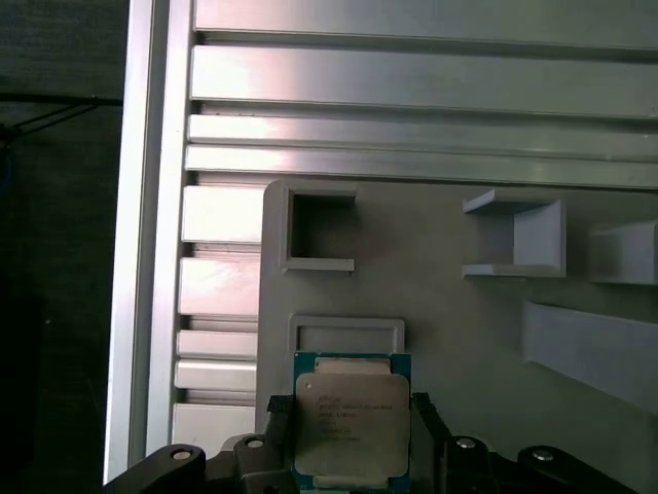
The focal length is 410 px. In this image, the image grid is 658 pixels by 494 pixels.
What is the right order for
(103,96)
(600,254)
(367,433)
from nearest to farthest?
(367,433) < (600,254) < (103,96)

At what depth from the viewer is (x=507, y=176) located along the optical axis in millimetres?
226

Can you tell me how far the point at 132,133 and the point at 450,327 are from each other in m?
0.205

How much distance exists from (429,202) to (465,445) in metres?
0.134

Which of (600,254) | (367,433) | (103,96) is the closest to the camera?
(367,433)

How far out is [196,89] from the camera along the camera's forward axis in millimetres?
228

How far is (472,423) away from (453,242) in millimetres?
96

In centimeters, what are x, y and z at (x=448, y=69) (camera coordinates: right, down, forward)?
(6.8, -10.2, 22.8)

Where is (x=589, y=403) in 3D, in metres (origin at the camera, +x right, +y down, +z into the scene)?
(0.140, 0.081, 0.216)

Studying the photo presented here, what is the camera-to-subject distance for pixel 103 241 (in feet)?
3.520

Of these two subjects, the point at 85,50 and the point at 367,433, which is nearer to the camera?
the point at 367,433

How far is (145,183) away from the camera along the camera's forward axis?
0.743 feet

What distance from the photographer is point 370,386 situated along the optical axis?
152 mm

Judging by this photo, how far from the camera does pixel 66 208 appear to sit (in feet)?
3.539

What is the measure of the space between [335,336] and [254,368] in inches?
2.02

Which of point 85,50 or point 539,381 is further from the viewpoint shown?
point 85,50

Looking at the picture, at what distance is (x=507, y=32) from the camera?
22.9cm

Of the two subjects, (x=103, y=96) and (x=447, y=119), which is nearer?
(x=447, y=119)

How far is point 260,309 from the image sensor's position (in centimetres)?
21.6

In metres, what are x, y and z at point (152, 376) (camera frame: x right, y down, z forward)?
(-0.095, 0.068, 0.222)

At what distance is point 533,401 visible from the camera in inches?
8.47

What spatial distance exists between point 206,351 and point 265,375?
37 mm

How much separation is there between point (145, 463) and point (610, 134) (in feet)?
0.880
